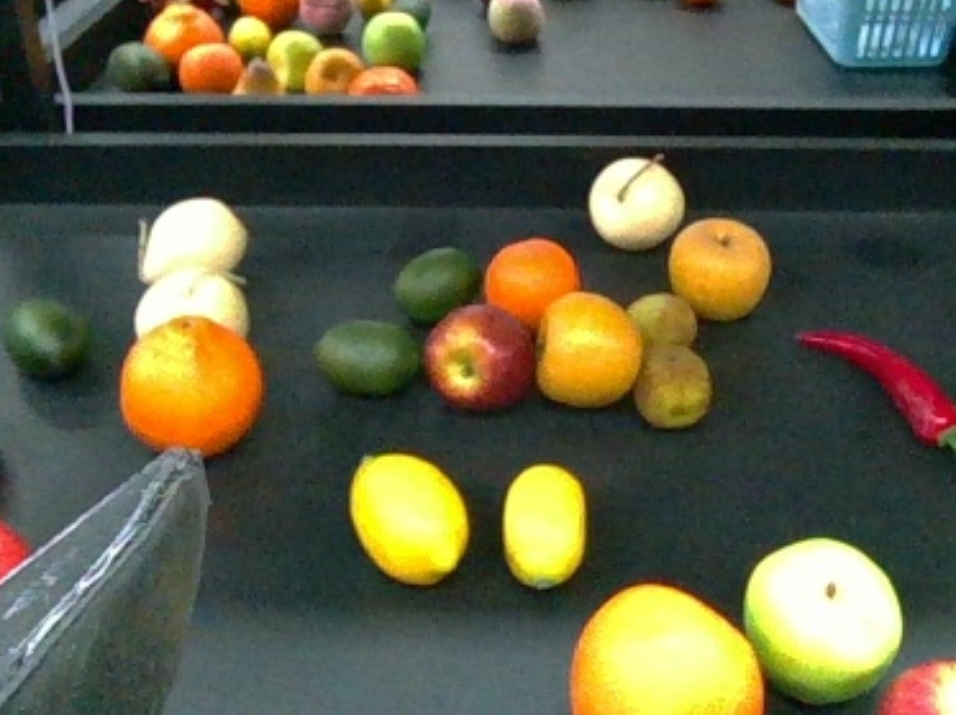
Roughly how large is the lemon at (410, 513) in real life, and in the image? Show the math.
Actual span: about 7.7 cm
Edges: (410, 454), (410, 583)
Span in the image = 583 - 454 = 129 px
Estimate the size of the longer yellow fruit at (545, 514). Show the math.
Actual span: about 7.5 cm
Edges: (545, 465), (545, 588)
Span in the image = 588 - 465 = 123 px
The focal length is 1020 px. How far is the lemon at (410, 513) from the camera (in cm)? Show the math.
Distance = focal length * actual span / span in the image = 1020 * 7.7 / 129 = 60.9 cm
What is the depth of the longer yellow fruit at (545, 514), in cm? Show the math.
Distance = focal length * actual span / span in the image = 1020 * 7.5 / 123 = 62.2 cm
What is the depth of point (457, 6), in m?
1.622
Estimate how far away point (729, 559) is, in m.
0.640
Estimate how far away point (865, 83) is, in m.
1.383
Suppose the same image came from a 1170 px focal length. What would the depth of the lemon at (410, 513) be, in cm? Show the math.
Distance = focal length * actual span / span in the image = 1170 * 7.7 / 129 = 69.8 cm
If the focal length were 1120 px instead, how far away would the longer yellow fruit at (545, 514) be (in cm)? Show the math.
Distance = focal length * actual span / span in the image = 1120 * 7.5 / 123 = 68.3 cm
